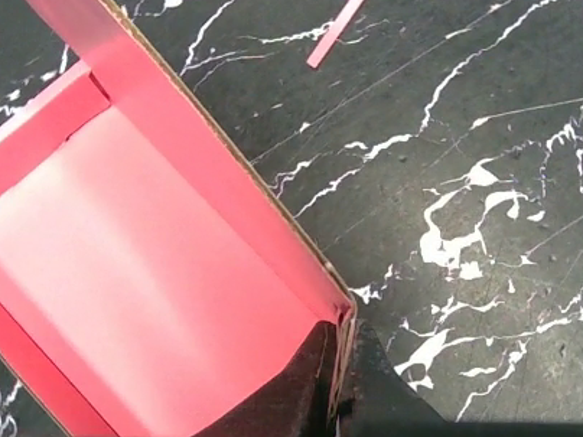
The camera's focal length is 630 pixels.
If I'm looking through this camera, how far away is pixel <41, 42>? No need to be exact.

10in

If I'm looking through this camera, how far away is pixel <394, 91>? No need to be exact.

9in

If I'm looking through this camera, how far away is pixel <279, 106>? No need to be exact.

9in

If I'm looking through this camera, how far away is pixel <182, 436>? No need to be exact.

8in

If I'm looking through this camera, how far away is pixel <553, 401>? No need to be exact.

8in

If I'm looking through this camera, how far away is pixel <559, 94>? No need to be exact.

9in

